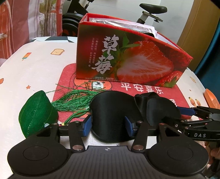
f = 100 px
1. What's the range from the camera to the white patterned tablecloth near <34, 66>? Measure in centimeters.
Roughly 22.0 cm from the viewpoint.
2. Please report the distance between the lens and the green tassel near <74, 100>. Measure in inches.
The depth is 7.1 in.
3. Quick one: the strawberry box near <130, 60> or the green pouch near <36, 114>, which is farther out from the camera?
The strawberry box is farther.
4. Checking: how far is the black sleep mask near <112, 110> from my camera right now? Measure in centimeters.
It's 14.3 cm away.
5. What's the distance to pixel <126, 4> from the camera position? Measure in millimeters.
About 762 mm.
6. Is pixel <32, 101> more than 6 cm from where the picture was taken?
Yes.
